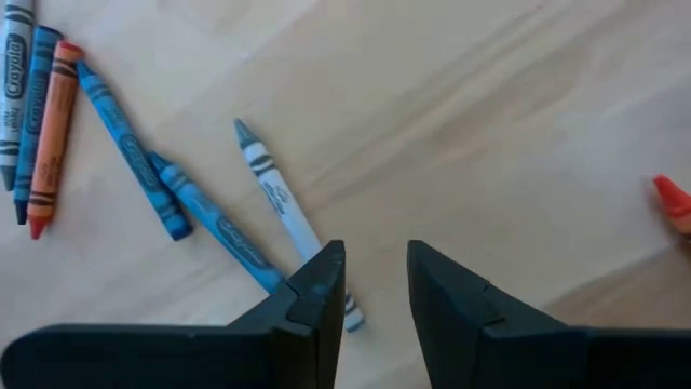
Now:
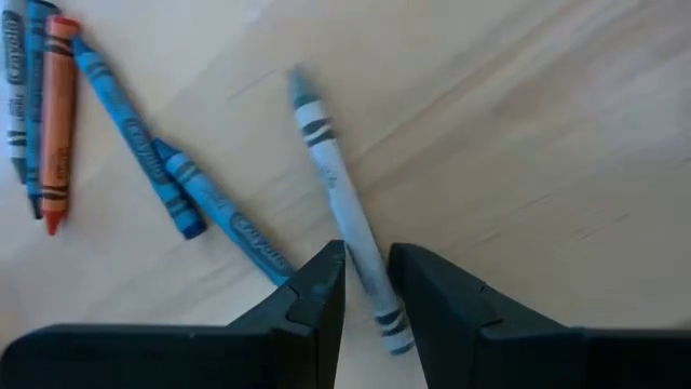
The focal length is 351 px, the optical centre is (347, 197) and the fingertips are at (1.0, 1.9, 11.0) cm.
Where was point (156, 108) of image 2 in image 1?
[151, 126]
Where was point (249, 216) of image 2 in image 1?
[234, 220]
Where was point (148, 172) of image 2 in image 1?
[142, 180]
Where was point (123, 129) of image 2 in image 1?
[120, 142]
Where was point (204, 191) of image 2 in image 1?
[194, 198]
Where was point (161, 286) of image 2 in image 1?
[146, 284]
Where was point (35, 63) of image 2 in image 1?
[36, 81]
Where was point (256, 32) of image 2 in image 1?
[245, 70]
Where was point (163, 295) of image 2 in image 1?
[147, 292]
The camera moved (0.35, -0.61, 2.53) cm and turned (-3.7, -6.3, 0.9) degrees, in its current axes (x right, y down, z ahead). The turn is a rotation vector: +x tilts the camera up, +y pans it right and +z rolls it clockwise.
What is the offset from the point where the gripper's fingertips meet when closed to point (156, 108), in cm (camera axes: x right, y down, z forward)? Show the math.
In image 1: (151, 126)
Lens distortion: small
With the camera's turn undone = (151, 126) rotated by (3.7, 6.3, -0.9) degrees = (195, 109)
Shift in x = 195 − 156 = 39 px
Pixels from centre = 195 − 347 = -152 px
Depth = (focal length × move right − pixels from centre × move ahead) ÷ shift = (351 × 0.35 − (-152) × 2.53) ÷ 39 = (122.85 − (-384.56)) ÷ 39 = 507.41 ÷ 39 = 13.0 cm
Right of the camera = (x − centre x) × depth ÷ focal length = (156 − 347) × 13.0 ÷ 351 = -7.1 cm
Down from the camera = (y − centre y) × depth ÷ focal length = (108 − 197) × 13.0 ÷ 351 = -3.3 cm
Offset = (right, down, depth) − fingertips = (-7.1, -3.3, 13.0) − (1.0, 1.9, 11.0) = (-8.1, -5.2, 2.0) cm
Between the fingers? no
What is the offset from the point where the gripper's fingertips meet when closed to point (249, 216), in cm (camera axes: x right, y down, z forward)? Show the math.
In image 1: (234, 220)
Lens distortion: small
With the camera's turn undone = (234, 220) rotated by (3.7, 6.3, -0.9) degrees = (276, 198)
Shift in x = 276 − 249 = 27 px
Pixels from centre = 276 − 347 = -71 px
Depth = (focal length × move right − pixels from centre × move ahead) ÷ shift = (351 × 0.35 − (-71) × 2.53) ÷ 27 = (122.85 − (-179.63)) ÷ 27 = 302.48 ÷ 27 = 11.2 cm
Right of the camera = (x − centre x) × depth ÷ focal length = (249 − 347) × 11.2 ÷ 351 = -3.1 cm
Down from the camera = (y − centre y) × depth ÷ focal length = (216 − 197) × 11.2 ÷ 351 = 0.6 cm
Offset = (right, down, depth) − fingertips = (-3.1, 0.6, 11.2) − (1.0, 1.9, 11.0) = (-4.1, -1.3, 0.2) cm
Between the fingers? maybe
